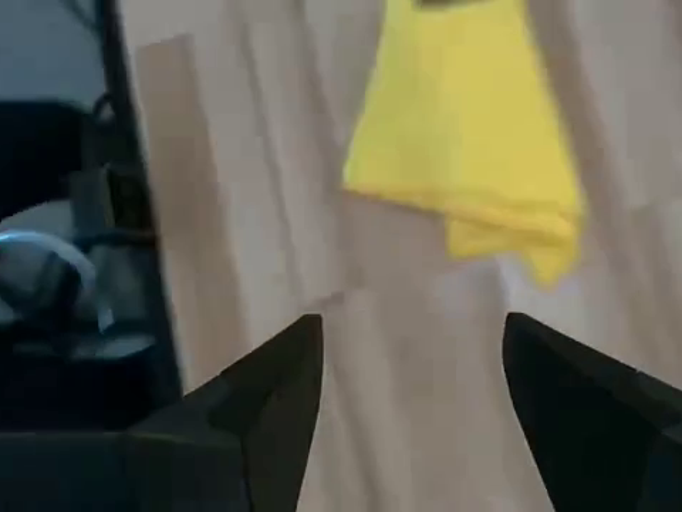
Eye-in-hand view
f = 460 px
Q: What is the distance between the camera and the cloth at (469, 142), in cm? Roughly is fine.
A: 29
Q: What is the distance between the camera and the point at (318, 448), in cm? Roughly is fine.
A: 31
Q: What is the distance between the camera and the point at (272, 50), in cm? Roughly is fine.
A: 34
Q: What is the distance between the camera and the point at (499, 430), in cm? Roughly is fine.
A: 29
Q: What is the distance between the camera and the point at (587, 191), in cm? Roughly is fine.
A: 29
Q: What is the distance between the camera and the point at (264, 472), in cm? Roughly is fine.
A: 6
